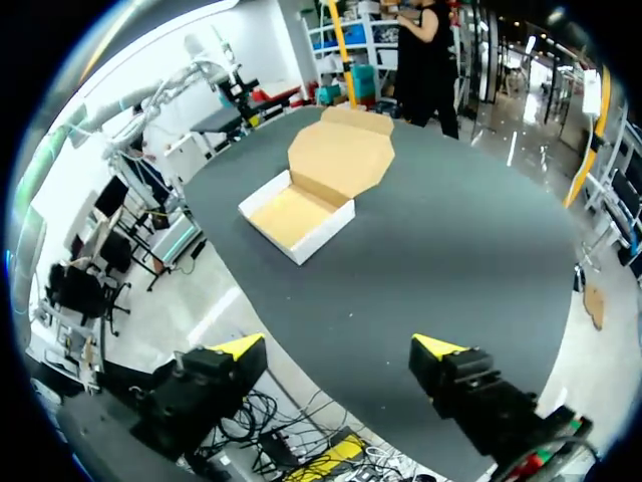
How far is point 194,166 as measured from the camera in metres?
2.230

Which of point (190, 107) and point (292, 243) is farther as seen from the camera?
point (190, 107)

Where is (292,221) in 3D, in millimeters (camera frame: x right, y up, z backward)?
(-85, 71, -410)

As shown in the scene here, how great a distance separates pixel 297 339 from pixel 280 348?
808 millimetres

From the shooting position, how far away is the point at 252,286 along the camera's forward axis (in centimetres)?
34.9

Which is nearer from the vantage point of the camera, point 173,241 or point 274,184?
point 274,184

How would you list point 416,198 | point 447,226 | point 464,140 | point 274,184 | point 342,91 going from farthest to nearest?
point 342,91 > point 464,140 > point 274,184 > point 416,198 > point 447,226

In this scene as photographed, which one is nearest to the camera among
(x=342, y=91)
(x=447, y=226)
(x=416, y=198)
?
(x=447, y=226)

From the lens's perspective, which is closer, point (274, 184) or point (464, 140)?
point (274, 184)

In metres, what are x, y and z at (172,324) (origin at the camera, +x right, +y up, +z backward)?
(-1.261, -0.524, -1.204)

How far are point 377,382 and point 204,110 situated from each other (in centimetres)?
350.4

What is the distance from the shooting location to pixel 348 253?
349 mm

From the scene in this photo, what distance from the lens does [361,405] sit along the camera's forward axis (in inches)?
8.80

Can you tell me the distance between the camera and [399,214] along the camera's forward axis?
0.376 metres

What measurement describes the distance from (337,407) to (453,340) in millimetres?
808

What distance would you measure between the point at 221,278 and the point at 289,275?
1.242m

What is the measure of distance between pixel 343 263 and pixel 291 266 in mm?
90

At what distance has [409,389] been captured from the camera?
0.732ft

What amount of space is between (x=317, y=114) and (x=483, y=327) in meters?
0.923

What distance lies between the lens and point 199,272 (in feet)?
4.651

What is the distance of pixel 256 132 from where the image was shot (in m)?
0.780

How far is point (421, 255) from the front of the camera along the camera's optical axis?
1.060ft

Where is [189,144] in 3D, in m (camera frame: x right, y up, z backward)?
(-1.929, 1.492, -1.983)
